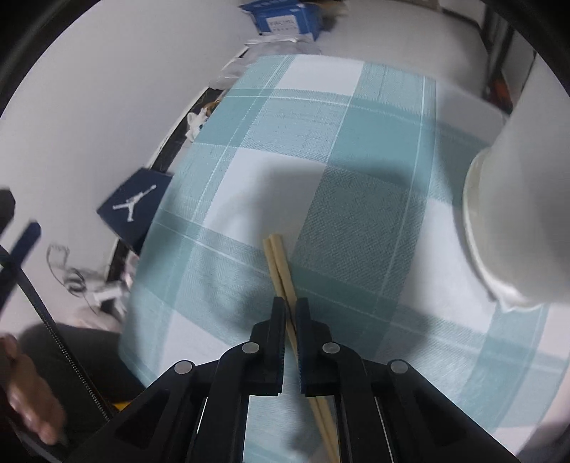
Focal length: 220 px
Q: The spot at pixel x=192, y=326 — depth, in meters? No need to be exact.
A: Approximately 0.15 metres.
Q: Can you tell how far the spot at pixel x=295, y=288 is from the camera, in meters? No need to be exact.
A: Around 0.14 metres.
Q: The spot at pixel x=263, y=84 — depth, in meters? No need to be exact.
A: I'd say 0.17 metres.
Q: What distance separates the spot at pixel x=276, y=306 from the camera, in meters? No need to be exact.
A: 0.11 metres, roughly.
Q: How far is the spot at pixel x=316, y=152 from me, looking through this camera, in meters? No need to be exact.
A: Roughly 0.15 metres from the viewpoint.
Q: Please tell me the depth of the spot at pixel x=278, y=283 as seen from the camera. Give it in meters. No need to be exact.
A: About 0.14 metres.
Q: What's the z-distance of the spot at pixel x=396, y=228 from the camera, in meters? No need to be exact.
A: About 0.13 metres.
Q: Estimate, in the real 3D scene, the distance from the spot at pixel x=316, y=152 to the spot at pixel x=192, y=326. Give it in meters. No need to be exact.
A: It comes to 0.16 metres.
